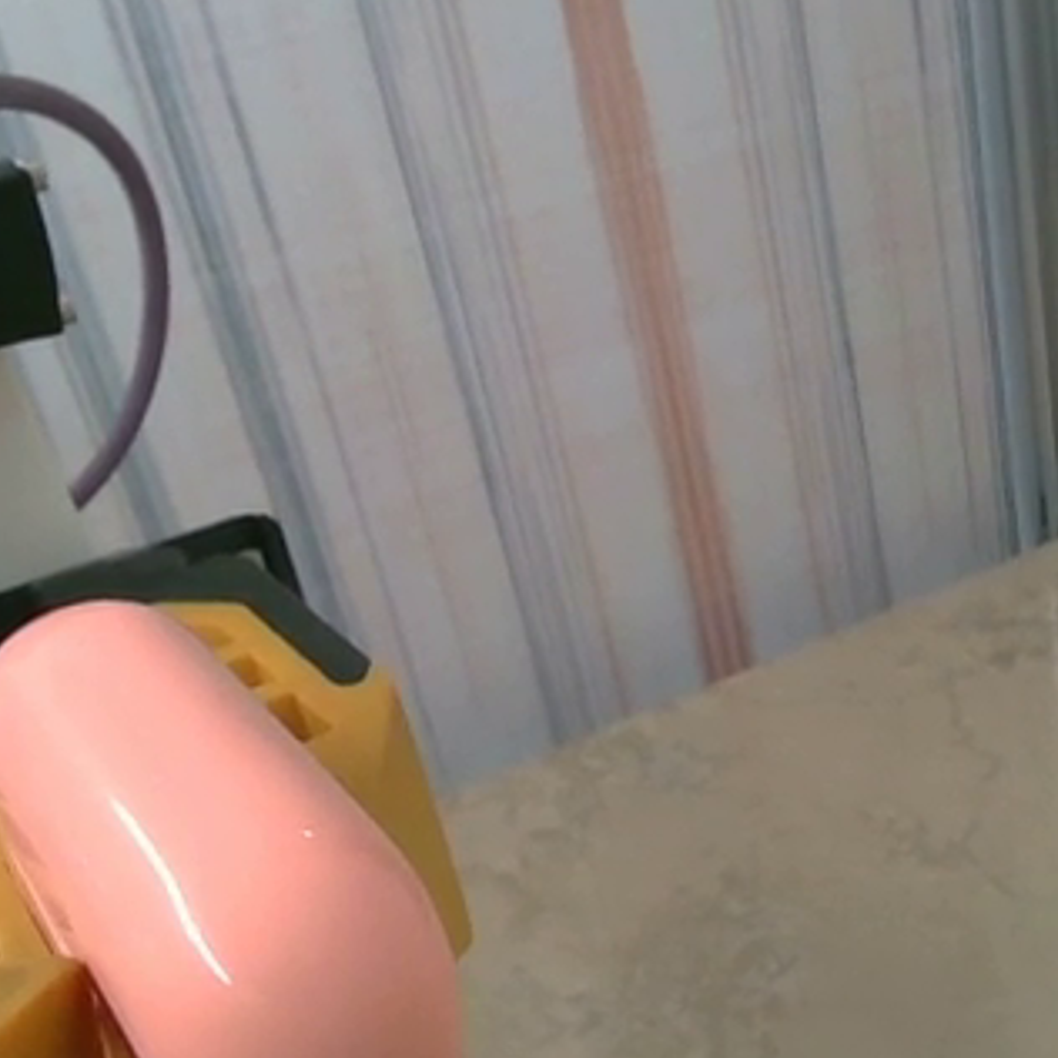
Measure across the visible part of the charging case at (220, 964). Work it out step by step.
Real size ≈ 2.3 cm
Endpoints: (108, 1019), (412, 871)
Size in the image = sqrt((412 - 108)^2 + (1019 - 871)^2) = 338 px
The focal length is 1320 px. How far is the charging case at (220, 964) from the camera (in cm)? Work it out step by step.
Depth = focal length * real size / size in the image = 1320 * 2.3 / 338 = 9.0 cm
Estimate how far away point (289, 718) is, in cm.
14.5
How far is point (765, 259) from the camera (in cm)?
76.9
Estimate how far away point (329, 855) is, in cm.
8.9
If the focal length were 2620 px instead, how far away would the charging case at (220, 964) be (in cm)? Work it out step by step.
Depth = focal length * real size / size in the image = 2620 * 2.3 / 338 = 17.8 cm
